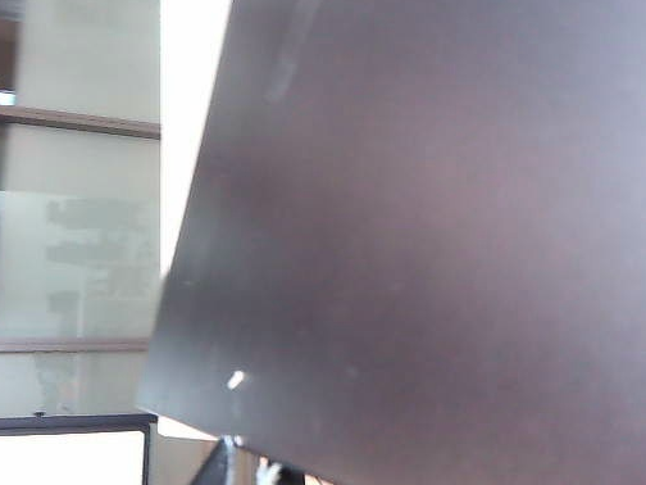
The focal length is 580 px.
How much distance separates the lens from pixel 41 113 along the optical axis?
2183 mm

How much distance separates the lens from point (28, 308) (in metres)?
2.006

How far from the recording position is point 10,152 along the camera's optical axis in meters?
2.119

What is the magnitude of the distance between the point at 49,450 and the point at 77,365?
0.973m

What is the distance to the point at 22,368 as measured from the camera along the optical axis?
1955mm

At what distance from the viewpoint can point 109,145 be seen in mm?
2250

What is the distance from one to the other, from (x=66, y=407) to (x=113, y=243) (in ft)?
1.934

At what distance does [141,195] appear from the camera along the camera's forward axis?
2.238 metres

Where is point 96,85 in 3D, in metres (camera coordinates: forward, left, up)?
(2.296, 0.911, 0.633)

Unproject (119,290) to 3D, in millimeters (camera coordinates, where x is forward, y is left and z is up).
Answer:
(2131, 748, -177)

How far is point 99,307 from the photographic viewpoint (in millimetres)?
2090

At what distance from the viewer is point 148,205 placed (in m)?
2.236

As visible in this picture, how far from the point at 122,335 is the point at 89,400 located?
241 millimetres

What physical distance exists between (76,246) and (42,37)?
0.874 m

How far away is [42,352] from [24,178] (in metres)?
0.636

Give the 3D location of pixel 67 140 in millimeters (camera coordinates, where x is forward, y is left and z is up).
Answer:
(2197, 983, 392)

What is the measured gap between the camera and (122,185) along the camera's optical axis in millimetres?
2222

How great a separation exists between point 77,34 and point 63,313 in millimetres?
1133
